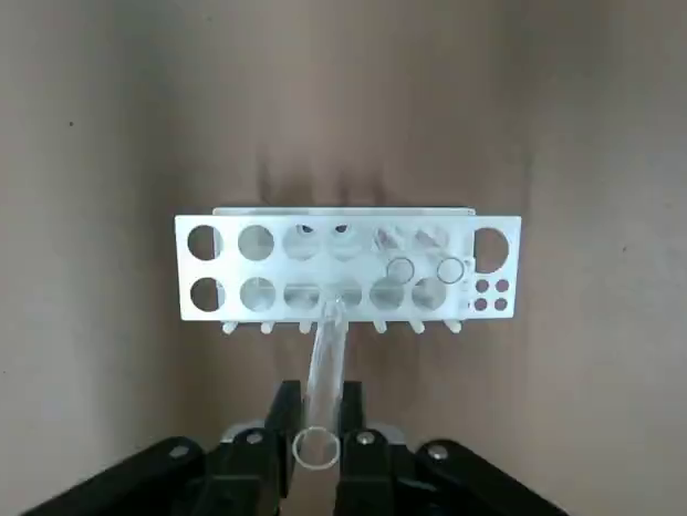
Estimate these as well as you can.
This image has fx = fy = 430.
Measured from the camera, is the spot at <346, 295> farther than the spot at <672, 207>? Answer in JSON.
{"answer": false}
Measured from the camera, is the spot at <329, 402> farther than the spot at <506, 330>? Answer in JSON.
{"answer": false}
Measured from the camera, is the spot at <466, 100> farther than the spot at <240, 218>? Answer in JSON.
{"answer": true}
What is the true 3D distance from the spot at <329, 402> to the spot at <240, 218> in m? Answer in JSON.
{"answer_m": 0.158}
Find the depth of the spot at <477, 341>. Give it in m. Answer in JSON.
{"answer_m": 0.391}
